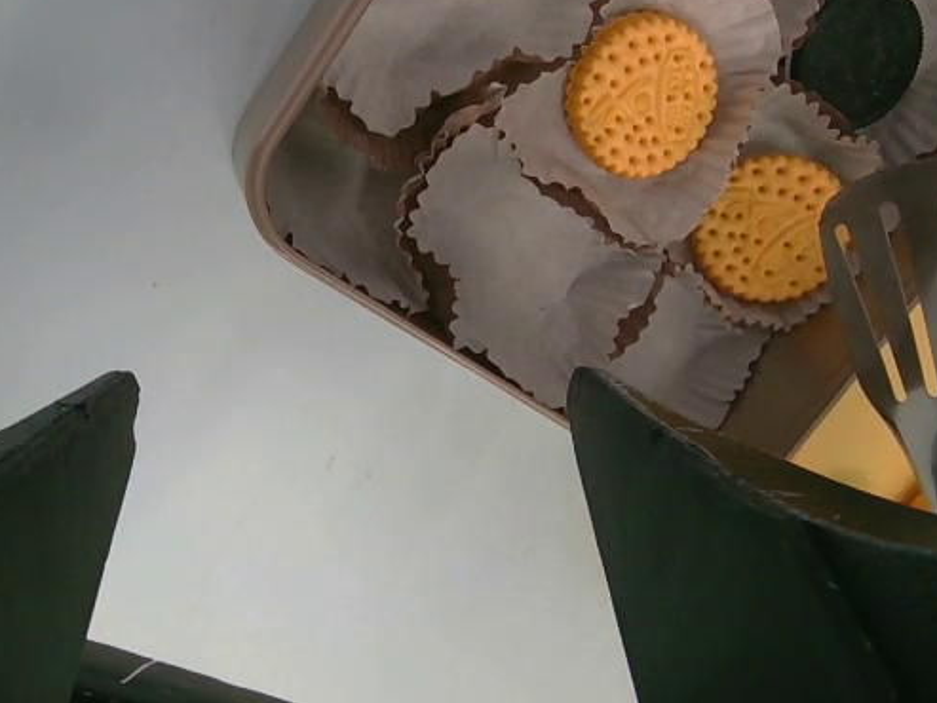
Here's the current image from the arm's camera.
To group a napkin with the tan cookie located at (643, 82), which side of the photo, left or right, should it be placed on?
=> right
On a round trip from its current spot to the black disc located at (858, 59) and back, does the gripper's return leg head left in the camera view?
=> yes
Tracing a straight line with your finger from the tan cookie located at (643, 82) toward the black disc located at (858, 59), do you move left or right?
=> right
